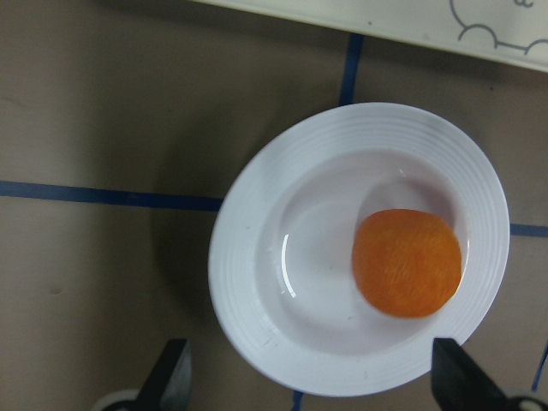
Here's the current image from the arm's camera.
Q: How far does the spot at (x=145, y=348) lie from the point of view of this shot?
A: Approx. 30.2 cm.
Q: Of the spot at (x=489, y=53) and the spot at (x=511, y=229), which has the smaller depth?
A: The spot at (x=489, y=53).
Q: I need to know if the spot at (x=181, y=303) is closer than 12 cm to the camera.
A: No.
